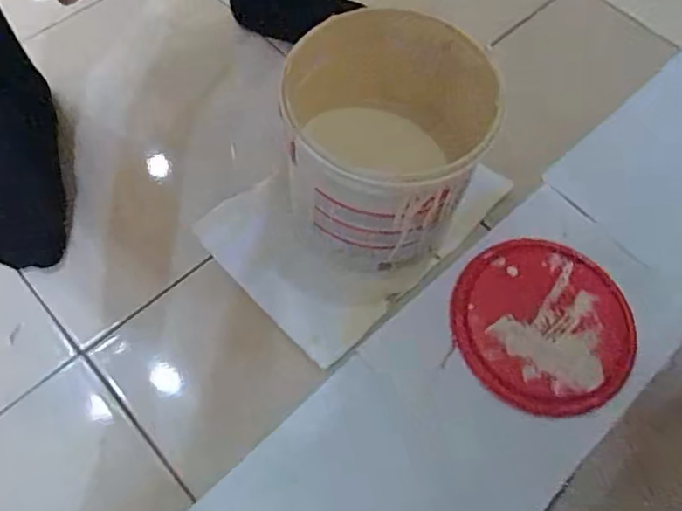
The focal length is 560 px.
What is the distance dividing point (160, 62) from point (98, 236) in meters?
0.240

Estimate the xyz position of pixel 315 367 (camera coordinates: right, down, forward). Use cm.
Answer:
(-2.4, 10.3, 51.9)

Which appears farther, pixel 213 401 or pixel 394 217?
pixel 213 401

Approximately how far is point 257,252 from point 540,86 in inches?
18.47

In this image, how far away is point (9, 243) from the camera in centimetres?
56.3

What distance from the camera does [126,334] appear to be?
1.755ft

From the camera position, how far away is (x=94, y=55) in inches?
26.21

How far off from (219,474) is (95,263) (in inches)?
9.72

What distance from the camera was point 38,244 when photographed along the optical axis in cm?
56.9

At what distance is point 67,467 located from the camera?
0.486 metres

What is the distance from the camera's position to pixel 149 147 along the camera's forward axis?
63.2 centimetres

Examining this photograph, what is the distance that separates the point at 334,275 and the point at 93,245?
0.255m

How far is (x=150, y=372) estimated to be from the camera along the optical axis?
52.2 centimetres

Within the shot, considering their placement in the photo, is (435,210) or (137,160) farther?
(137,160)

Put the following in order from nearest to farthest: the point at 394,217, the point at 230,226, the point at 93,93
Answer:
the point at 394,217, the point at 230,226, the point at 93,93

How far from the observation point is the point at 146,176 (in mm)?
614

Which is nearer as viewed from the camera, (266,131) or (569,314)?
(569,314)

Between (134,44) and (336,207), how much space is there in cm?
38.7

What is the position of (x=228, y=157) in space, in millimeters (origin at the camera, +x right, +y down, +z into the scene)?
(-127, -110, 625)

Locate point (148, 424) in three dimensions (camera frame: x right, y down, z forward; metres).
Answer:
(-0.174, 0.152, 0.502)

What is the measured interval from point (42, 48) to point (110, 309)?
0.341 m

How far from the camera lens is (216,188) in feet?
1.995

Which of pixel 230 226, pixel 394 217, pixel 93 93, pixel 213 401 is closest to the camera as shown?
pixel 394 217
